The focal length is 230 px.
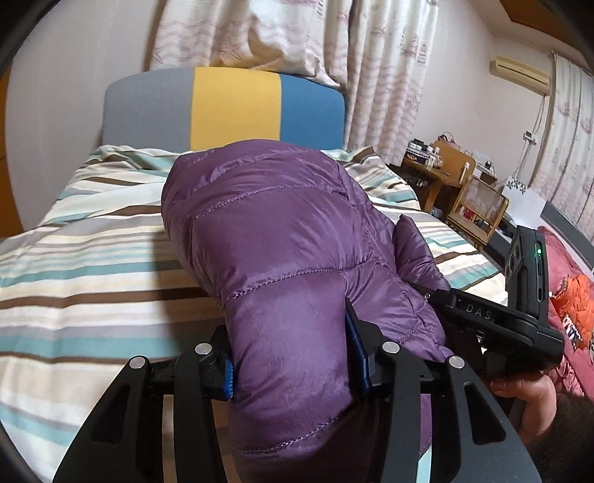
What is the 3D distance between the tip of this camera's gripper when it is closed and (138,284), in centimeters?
22.6

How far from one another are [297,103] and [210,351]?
1.084 metres

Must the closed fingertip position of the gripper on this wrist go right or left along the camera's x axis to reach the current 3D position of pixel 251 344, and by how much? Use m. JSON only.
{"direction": "left", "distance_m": 0.018}

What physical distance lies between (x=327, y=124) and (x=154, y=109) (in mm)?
804

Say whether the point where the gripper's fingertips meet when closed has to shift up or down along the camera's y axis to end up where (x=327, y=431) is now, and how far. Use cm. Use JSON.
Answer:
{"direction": "down", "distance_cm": 3.7}

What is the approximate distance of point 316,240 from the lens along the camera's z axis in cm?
12.5

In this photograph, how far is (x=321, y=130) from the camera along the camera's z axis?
3.350ft

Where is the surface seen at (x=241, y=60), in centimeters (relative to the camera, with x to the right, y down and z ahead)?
(-26.2, -86.4, 76.6)

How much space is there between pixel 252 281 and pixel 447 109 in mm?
2566

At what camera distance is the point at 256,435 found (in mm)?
66

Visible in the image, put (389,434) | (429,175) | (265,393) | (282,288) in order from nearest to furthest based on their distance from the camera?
(389,434) < (265,393) < (282,288) < (429,175)

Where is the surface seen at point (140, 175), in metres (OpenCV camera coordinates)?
(-0.460, -0.213, 0.533)

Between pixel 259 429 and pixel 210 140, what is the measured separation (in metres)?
0.935

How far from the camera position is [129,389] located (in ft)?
0.177

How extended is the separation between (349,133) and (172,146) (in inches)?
36.50

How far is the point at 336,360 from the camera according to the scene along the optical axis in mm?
86

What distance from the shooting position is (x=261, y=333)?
0.282 ft

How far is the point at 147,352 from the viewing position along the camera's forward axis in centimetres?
17.3

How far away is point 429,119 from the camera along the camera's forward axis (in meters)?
1.628

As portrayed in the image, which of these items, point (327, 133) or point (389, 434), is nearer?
point (389, 434)

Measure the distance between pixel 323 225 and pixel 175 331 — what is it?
7.35 inches

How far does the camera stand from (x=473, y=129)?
6.204 ft

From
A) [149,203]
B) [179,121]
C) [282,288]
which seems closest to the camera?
[282,288]

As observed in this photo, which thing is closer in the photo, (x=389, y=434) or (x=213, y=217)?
(x=389, y=434)

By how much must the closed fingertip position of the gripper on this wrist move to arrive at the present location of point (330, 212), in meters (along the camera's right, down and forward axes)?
(0.021, -0.058, 0.014)

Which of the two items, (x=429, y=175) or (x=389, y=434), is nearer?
(x=389, y=434)

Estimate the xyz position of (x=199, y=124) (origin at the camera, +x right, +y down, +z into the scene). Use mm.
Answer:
(-383, -482, 740)
